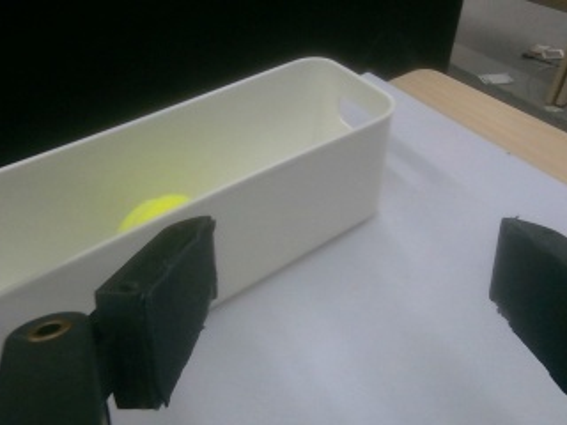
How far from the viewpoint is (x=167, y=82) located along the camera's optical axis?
3.212 feet

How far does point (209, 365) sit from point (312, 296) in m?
0.07

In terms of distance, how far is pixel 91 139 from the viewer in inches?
9.53

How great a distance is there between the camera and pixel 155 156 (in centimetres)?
26.6

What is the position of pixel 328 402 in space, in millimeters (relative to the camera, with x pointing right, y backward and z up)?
(25, -207, -104)

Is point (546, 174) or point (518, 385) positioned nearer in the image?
point (518, 385)

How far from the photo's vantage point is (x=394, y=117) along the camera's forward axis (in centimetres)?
38.5

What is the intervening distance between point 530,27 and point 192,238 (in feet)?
8.62

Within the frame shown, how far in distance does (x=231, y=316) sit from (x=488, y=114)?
35.3 cm

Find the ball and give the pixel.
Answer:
(155, 211)

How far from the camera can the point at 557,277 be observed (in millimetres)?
71

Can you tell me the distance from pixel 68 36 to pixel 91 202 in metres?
0.73

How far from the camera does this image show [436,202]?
11.69 inches

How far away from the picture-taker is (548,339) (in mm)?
74

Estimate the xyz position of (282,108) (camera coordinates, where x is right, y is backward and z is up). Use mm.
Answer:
(0, -297, 80)

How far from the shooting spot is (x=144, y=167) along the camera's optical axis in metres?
0.27

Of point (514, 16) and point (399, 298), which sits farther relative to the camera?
point (514, 16)

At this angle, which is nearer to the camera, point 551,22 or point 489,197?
point 489,197

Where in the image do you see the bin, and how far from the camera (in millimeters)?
(298, 160), 210 millimeters
